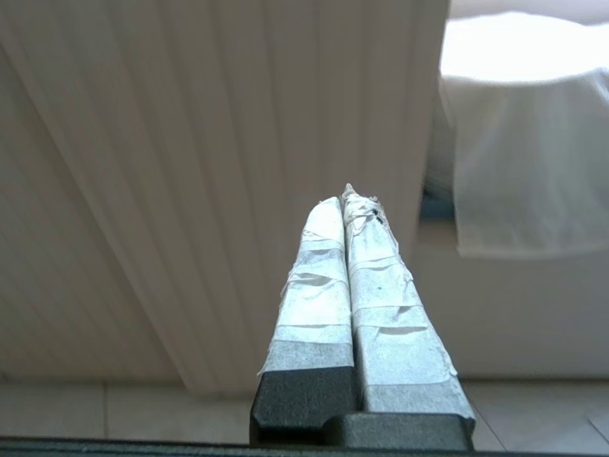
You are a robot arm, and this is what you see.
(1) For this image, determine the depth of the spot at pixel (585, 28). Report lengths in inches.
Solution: about 24.7 inches
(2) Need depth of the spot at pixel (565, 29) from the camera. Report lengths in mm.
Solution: about 614 millimetres
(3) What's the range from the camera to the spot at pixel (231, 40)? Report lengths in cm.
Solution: about 39.8 centimetres
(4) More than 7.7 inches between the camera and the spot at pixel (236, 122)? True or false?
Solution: true
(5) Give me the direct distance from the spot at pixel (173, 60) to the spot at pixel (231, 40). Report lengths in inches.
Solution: about 2.5 inches
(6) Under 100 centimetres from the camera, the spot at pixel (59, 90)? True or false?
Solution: true
